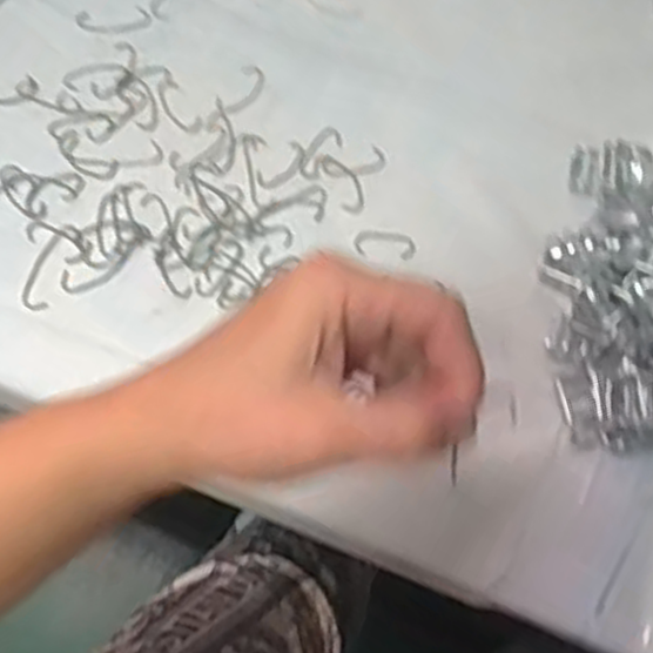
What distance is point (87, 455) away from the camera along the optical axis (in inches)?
11.18

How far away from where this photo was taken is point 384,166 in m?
0.502

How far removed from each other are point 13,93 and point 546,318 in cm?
31.8

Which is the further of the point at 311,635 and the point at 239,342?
the point at 311,635

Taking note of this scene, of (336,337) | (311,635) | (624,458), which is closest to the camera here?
(336,337)

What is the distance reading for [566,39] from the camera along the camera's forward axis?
0.530m

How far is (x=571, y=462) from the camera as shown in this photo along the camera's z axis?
0.446m

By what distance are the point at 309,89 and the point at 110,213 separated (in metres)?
0.132

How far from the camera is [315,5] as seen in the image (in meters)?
0.541

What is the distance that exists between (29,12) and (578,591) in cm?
43.5

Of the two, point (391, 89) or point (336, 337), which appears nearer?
point (336, 337)

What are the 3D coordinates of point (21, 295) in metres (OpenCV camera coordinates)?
(-0.154, -0.016, 0.474)

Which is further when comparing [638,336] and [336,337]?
[638,336]

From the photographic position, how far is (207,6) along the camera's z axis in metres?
0.539

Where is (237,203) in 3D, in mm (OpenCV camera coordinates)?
(-47, -66, 492)

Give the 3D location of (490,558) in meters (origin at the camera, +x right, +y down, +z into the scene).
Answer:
(0.077, 0.109, 0.430)

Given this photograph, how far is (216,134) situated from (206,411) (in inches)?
10.52

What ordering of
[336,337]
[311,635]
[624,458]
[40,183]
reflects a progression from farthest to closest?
[311,635]
[40,183]
[624,458]
[336,337]

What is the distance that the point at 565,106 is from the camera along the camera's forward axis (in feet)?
1.690

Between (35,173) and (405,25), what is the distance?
0.747ft

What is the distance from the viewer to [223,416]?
273 mm

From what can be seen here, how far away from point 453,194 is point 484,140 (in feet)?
0.132

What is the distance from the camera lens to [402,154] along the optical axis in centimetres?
50.3
